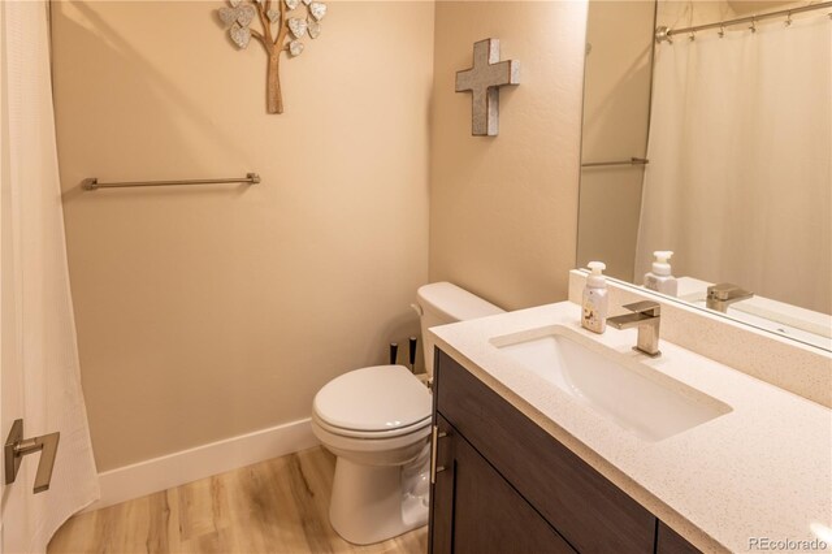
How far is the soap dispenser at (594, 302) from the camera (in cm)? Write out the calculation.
Endpoints: (597, 261), (593, 332)
Real size ~ 17.4 cm
Apparent size = sqrt((597 - 593)**2 + (332 - 261)**2) = 71 px
Focal length ~ 530 px
Depth = focal length * real size / apparent size = 530 * 17.4 / 71 = 129.9 cm
